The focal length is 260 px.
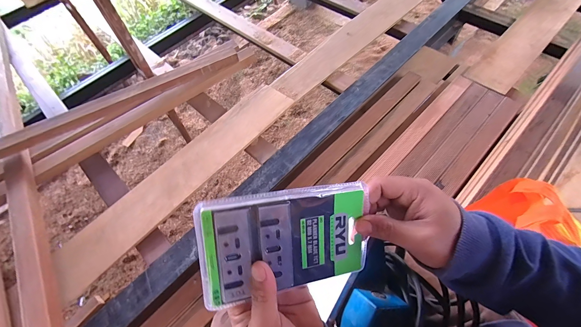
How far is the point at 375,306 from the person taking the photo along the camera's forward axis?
257 mm

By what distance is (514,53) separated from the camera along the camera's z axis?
1.28m

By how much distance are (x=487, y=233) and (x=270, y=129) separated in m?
2.03

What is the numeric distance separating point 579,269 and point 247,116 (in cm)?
97.8

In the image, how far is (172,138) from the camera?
2.28 m

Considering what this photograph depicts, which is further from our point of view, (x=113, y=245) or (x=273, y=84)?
(x=273, y=84)

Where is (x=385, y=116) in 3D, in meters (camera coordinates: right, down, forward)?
(0.420, -0.208, 1.146)

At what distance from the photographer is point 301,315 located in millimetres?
252

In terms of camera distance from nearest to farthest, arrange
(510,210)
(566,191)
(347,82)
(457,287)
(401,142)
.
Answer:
1. (457,287)
2. (510,210)
3. (566,191)
4. (401,142)
5. (347,82)

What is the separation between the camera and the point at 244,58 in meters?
1.27

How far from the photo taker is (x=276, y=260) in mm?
236

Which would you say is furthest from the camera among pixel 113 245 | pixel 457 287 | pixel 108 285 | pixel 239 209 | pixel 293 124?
pixel 293 124

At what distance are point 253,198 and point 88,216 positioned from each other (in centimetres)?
231.4

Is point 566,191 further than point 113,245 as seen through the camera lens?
No

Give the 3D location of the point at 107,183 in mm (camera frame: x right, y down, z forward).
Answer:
(-725, 80, 1027)

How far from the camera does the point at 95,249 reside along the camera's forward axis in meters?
0.87

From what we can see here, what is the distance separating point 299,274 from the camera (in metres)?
0.25

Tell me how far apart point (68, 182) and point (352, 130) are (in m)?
2.33

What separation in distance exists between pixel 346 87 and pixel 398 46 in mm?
401

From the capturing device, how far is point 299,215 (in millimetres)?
238

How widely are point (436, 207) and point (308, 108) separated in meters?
2.15

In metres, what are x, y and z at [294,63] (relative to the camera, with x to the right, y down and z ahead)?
(0.022, -0.494, 1.284)

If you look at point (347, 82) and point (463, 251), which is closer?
point (463, 251)
